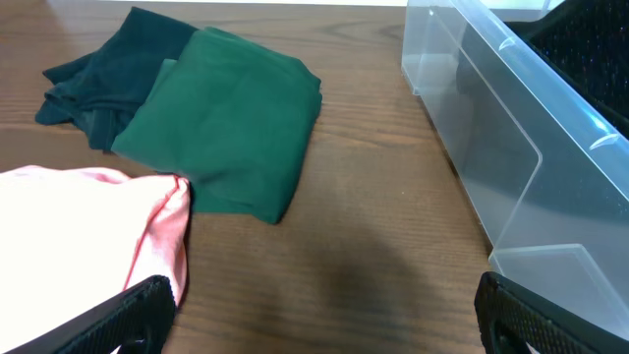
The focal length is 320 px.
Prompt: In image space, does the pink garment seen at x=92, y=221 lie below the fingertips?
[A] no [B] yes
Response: [A]

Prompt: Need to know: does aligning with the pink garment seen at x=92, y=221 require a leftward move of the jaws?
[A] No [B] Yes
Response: [B]

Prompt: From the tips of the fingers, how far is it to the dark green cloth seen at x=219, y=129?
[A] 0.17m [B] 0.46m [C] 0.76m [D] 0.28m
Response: [A]

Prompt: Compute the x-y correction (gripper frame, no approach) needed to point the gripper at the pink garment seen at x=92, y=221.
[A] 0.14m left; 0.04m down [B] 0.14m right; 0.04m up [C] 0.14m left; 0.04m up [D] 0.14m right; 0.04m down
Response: [A]

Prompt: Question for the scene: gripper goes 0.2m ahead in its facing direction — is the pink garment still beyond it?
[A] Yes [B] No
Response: [B]

